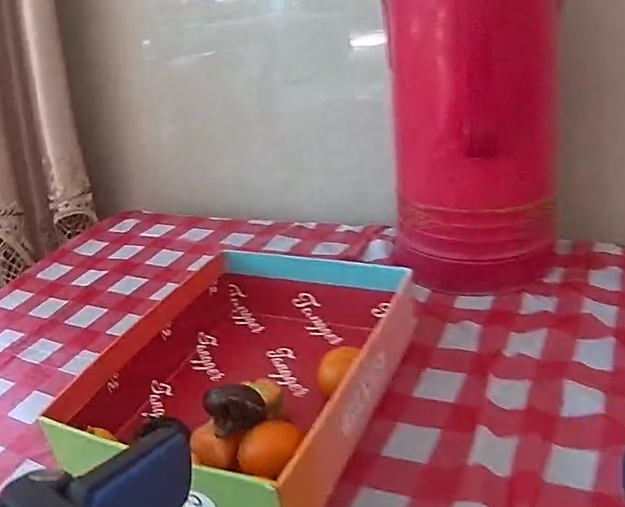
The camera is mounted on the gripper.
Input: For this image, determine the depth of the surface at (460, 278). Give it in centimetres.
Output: 56.0 centimetres
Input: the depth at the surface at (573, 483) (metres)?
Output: 0.346 metres
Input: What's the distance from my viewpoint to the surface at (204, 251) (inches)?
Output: 27.6 inches
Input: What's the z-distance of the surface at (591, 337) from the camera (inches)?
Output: 18.7 inches
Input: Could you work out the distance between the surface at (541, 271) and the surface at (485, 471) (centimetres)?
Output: 25.4 centimetres
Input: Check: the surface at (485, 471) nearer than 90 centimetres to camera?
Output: Yes
